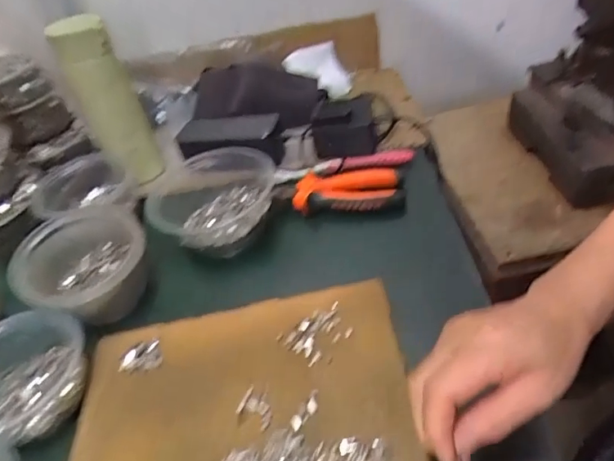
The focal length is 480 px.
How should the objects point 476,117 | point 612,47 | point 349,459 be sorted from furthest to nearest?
1. point 476,117
2. point 612,47
3. point 349,459

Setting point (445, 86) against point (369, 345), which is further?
point (445, 86)

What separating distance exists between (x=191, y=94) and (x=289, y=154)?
0.768 feet

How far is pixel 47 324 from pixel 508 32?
0.722 metres

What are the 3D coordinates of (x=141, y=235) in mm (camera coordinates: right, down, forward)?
(-159, 6, 474)

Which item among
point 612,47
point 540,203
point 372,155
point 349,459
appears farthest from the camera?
point 372,155

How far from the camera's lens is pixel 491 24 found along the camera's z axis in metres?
0.705

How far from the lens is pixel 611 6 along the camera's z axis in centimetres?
42.1

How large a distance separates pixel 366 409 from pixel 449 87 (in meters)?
0.604

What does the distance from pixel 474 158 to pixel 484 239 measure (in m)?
0.134

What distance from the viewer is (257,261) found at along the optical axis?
0.527m

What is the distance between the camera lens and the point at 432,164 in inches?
22.71

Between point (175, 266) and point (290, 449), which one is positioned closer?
point (290, 449)

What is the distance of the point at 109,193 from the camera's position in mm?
614

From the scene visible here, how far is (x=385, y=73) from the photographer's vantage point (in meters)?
0.755

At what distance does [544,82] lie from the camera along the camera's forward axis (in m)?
0.555

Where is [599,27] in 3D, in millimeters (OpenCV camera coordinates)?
(268, -186, 440)

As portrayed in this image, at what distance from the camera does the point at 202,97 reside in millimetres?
745

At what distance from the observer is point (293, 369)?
0.395 m

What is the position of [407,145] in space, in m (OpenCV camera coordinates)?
(0.124, -0.103, 0.592)

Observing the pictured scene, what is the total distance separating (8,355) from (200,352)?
16.8 centimetres

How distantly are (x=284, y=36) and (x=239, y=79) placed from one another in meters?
0.089

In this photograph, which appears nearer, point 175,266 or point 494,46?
point 175,266
